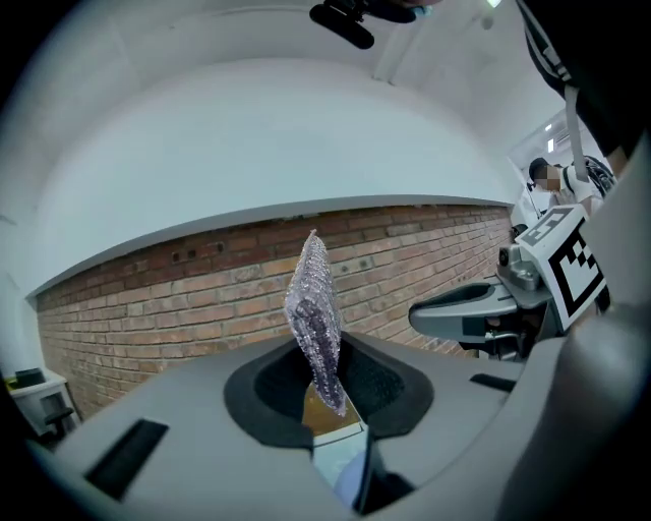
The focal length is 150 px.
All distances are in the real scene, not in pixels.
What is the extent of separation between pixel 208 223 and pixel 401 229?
0.813m

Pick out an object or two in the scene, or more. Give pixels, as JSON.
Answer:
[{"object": "scrubber", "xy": [316, 316]}]

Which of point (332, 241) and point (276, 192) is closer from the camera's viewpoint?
point (276, 192)

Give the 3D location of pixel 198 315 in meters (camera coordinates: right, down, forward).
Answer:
(-0.438, 0.216, 0.443)

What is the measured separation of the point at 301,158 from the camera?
50.6cm

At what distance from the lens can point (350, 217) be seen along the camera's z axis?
0.661 metres

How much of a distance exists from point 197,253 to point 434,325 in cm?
69.2

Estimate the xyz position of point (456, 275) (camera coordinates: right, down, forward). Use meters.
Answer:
(0.783, 0.115, 0.727)

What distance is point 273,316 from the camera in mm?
500

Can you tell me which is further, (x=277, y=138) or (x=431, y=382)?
(x=277, y=138)

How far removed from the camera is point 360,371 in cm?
7.0

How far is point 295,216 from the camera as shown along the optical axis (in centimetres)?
60.7

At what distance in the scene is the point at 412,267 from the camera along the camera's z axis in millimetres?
669

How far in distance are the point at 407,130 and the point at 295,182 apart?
870mm

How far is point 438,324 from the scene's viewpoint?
0.119 m

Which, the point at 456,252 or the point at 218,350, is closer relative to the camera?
the point at 218,350

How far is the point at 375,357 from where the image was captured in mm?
62

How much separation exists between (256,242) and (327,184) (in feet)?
1.085
